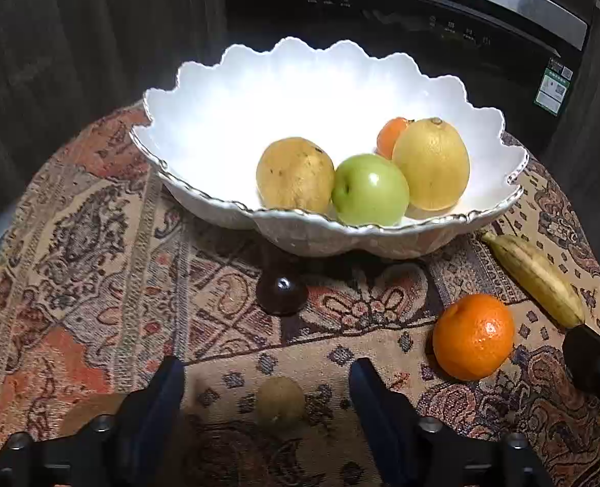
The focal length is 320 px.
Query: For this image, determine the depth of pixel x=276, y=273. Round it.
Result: 16 cm.
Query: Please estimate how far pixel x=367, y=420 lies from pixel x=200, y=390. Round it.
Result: 9 cm.
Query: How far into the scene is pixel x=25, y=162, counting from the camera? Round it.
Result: 30 cm.
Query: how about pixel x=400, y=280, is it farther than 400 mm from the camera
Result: No.
